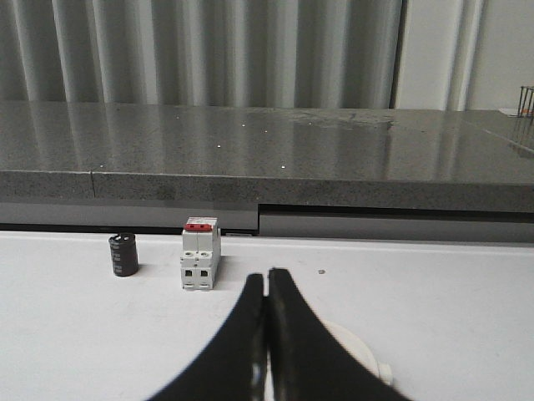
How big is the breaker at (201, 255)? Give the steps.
True span ~ 8.3 cm
Edge pixels: (201, 217), (201, 289)
Span in the image = 289 - 217 = 72 px
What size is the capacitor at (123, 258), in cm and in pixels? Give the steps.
True span ~ 5.2 cm
Edge pixels: (121, 233), (126, 276)
Span in the image = sqrt((126 - 121)**2 + (276 - 233)**2) = 43 px
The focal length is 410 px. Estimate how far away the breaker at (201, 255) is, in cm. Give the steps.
Distance = focal length * true span / span in the image = 410 * 8.3 / 72 = 47.3 cm
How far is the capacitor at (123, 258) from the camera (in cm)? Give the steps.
Distance = focal length * true span / span in the image = 410 * 5.2 / 43 = 49.6 cm
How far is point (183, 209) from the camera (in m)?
0.584
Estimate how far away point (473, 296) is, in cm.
46.9
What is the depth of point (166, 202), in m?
0.579
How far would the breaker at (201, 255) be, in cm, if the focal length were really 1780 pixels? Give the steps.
Distance = focal length * true span / span in the image = 1780 * 8.3 / 72 = 205.2 cm
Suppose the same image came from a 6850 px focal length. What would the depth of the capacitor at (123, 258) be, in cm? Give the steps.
Distance = focal length * true span / span in the image = 6850 * 5.2 / 43 = 828.4 cm
